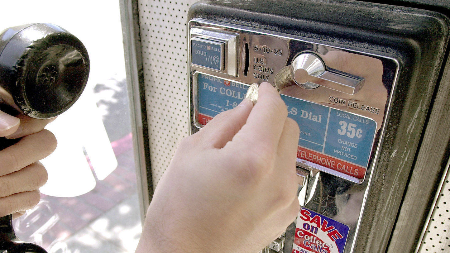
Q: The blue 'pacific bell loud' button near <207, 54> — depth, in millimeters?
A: 408
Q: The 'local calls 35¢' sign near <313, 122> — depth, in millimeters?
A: 384
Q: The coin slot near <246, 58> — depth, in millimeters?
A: 392
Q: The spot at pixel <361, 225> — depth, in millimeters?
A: 392
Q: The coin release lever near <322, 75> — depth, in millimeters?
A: 353
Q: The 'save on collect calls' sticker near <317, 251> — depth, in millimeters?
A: 425
